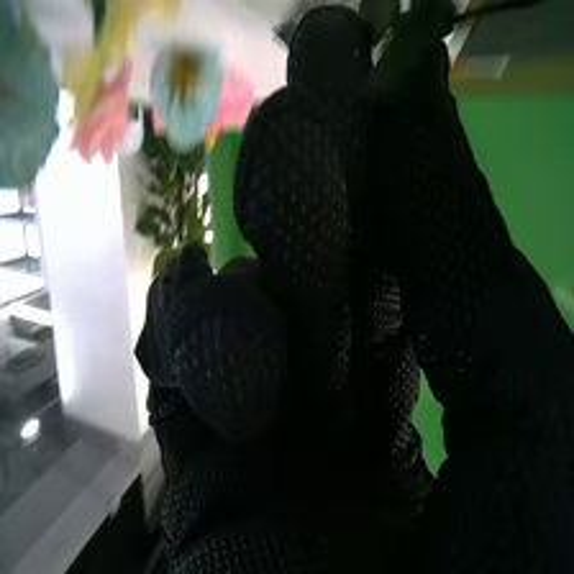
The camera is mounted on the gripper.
The distance from the camera to the point at (88, 426) is 10 feet.
The point at (162, 234) is at a depth of 9 feet.
Along the camera's viewing axis, the point at (101, 495) is 9 feet out.
In this image, the depth of the point at (124, 472) is roughly 9 feet.
The camera is separated from the point at (185, 180) by 9 feet.
From the viewpoint of this photo, the point at (139, 288) is 9 feet away.
The point at (162, 234) and the point at (126, 152) are 2 feet apart.
The distance of the point at (88, 426) from the point at (101, 495) is about 2 feet.
